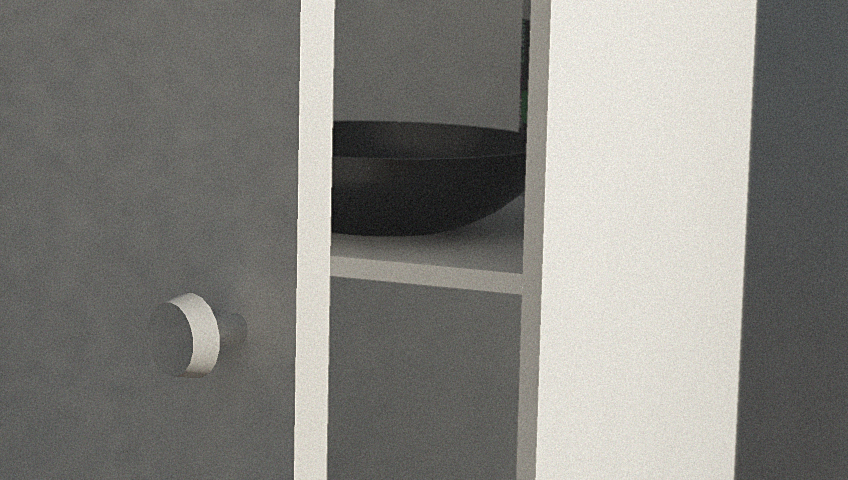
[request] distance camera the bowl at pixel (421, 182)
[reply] Approximately 84.7 centimetres.
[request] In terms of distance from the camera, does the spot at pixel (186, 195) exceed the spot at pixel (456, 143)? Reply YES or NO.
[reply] NO.
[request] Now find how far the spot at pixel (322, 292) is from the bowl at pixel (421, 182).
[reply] They're about 15.7 centimetres apart.
